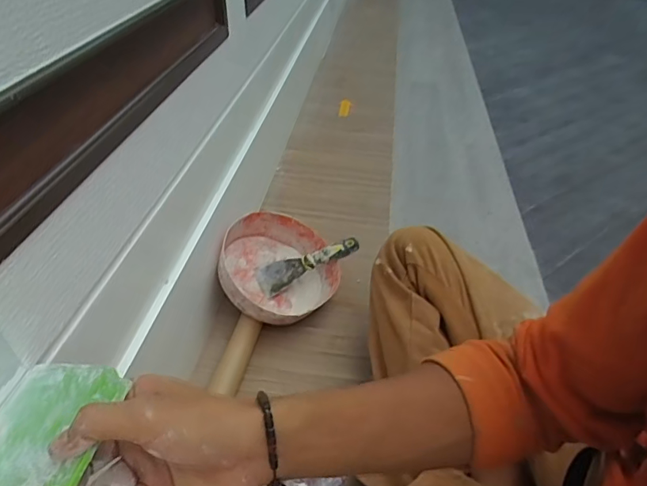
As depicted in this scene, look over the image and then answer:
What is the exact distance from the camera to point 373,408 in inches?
12.33

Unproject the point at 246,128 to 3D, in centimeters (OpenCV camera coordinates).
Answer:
(-21.5, -32.0, 127.3)

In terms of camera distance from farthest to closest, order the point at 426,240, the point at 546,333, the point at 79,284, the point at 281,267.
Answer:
the point at 281,267 → the point at 426,240 → the point at 79,284 → the point at 546,333

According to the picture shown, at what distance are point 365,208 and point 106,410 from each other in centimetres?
85.8

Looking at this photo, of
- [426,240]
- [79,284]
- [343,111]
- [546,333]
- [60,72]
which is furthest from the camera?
[343,111]

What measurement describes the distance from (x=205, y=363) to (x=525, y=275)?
647 mm

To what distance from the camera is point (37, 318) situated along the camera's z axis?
375 mm

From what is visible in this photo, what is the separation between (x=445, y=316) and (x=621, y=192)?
0.86 metres

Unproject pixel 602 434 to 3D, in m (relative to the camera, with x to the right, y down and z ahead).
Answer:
(0.209, 0.144, 0.341)

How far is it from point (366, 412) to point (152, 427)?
5.42 inches

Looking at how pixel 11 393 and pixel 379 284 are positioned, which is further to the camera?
pixel 379 284

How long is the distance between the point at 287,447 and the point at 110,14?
1.362 ft

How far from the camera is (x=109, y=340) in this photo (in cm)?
72.8

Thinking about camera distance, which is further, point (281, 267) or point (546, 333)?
point (281, 267)

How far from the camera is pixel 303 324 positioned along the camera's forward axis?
799 millimetres

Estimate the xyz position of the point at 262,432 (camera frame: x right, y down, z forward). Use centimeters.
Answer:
(-3.7, 11.5, 27.7)

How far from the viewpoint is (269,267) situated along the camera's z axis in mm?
819

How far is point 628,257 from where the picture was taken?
0.971ft

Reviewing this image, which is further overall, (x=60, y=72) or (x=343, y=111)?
(x=343, y=111)

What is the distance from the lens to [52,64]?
14.00 inches

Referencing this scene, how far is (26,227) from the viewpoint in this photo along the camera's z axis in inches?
13.41

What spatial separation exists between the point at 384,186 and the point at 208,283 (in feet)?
1.80

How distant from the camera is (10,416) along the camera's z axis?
1.066 ft
